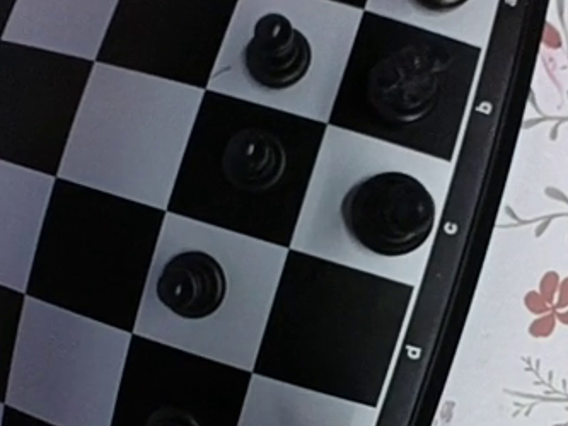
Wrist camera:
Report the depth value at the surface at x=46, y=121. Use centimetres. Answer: 14.4
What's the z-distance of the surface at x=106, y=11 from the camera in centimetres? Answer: 14.5
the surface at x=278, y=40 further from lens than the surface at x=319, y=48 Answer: No.
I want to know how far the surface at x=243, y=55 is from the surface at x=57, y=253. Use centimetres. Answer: 6.8
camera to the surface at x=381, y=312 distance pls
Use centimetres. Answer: 13.6
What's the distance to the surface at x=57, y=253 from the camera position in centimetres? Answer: 14.2
